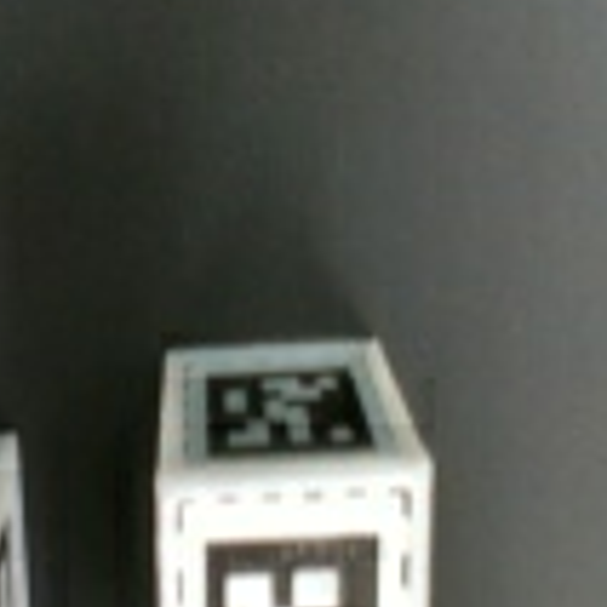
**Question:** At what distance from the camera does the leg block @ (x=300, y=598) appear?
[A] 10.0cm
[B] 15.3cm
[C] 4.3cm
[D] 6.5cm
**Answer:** A

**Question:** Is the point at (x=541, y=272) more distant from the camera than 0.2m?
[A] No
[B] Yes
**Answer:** A

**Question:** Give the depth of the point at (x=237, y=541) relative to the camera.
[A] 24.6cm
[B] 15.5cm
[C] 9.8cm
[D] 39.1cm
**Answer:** C

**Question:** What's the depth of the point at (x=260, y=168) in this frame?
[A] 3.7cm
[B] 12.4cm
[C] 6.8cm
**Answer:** B

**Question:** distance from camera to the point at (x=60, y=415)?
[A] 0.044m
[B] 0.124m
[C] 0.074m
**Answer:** B

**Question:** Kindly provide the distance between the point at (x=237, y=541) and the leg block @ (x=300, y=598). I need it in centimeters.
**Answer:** 0.8cm.

